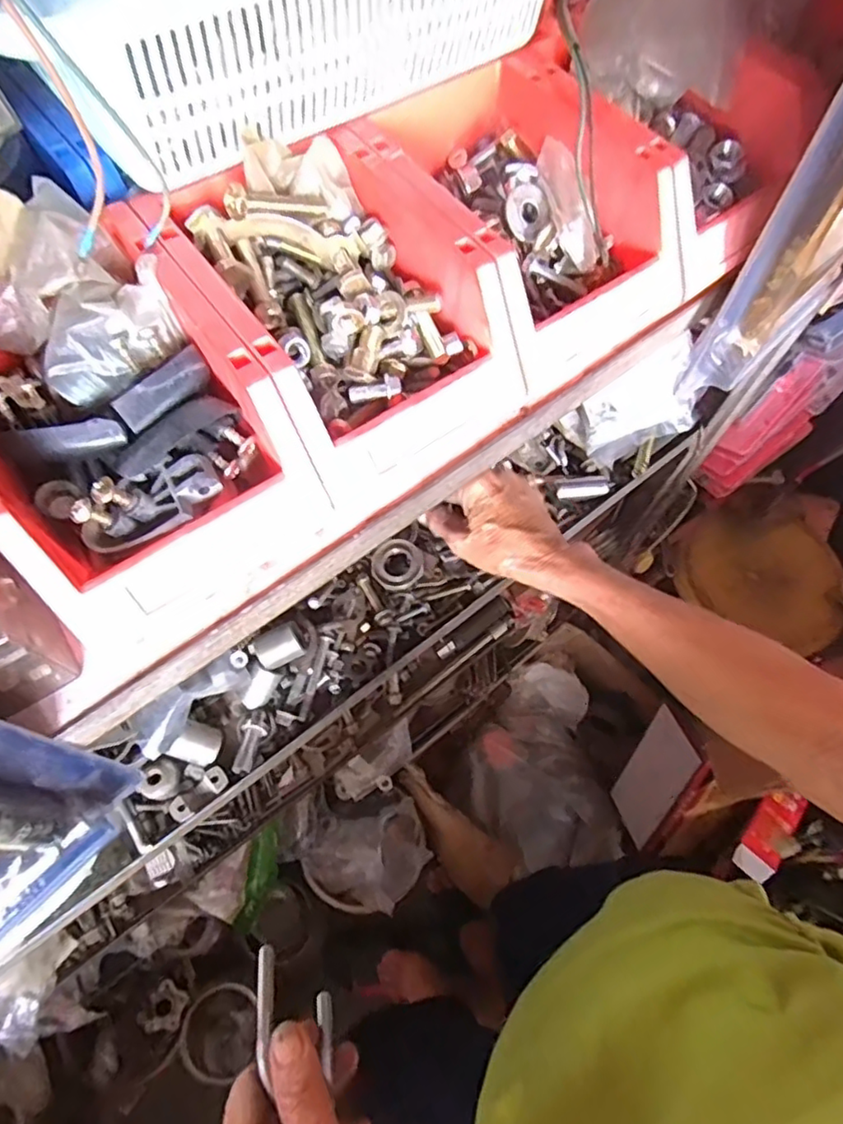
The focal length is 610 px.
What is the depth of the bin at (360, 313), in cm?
28.1
